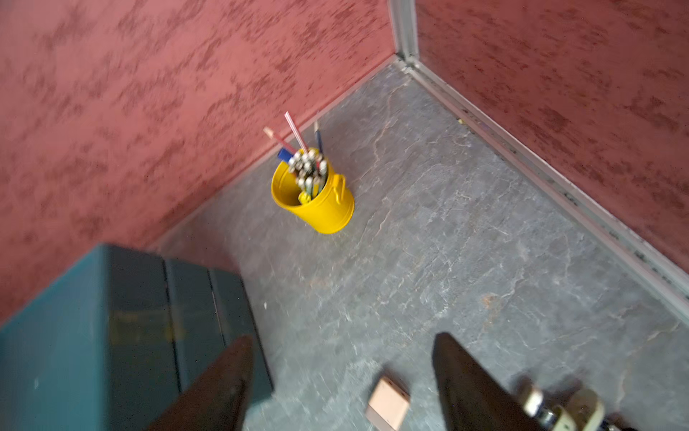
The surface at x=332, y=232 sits 428 mm from the camera.
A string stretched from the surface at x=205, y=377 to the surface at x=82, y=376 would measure 262 mm.
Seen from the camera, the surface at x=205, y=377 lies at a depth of 72 mm.
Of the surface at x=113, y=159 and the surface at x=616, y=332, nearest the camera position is the surface at x=616, y=332.
